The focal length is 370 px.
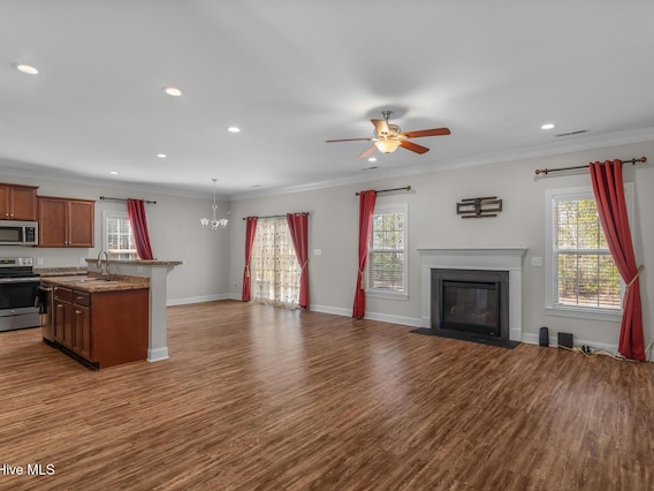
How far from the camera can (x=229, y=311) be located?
8.06m

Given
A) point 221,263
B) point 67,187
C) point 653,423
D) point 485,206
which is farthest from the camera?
point 221,263

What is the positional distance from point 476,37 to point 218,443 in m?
3.39

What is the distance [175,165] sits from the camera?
6.52 meters

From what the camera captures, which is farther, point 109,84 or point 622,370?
point 622,370

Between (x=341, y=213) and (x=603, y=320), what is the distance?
4698 mm

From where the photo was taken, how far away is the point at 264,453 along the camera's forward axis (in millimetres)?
2482

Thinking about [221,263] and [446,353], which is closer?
[446,353]

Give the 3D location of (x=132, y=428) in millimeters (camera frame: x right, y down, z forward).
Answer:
(-1488, 1397, 2798)

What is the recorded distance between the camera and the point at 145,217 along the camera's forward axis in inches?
332

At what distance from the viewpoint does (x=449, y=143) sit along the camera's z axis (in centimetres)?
529

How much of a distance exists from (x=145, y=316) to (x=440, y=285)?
4.51 metres

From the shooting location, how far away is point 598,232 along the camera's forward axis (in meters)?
5.06

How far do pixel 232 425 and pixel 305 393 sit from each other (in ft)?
2.80

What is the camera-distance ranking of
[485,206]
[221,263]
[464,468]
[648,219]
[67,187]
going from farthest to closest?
[221,263], [67,187], [485,206], [648,219], [464,468]

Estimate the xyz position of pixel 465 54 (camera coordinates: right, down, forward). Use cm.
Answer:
(106, -146, 287)

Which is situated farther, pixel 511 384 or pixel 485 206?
pixel 485 206

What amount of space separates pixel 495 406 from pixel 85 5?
4252mm

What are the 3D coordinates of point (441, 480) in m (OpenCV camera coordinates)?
(0.69, 1.41, 2.24)

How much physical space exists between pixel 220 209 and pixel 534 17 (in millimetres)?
8729

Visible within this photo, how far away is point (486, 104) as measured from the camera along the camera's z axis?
3.86 m

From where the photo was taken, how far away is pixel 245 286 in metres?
9.62

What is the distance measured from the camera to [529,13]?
2.39 metres
